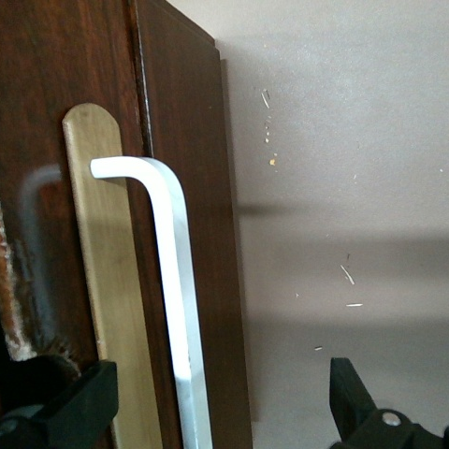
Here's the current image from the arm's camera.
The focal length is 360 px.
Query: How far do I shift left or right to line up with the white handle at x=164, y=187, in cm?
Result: Left: 1.9 cm
